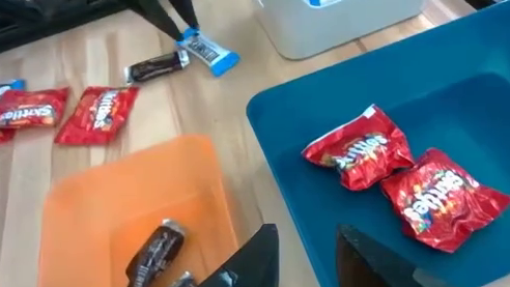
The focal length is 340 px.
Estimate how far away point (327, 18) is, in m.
0.33
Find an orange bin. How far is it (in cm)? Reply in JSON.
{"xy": [108, 205], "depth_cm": 27.7}
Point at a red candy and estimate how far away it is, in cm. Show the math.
Pixel: (446, 206)
Endpoints: (417, 164), (472, 232)
Size in the image = √((472 - 417)² + (232 - 164)²) = 87 px
Actual size ≈ 6.4 cm
Distance = focal length · actual size / size in the image = 340 · 6.4 / 87 = 25.0 cm
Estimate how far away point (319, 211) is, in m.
0.27
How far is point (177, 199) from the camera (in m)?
0.30
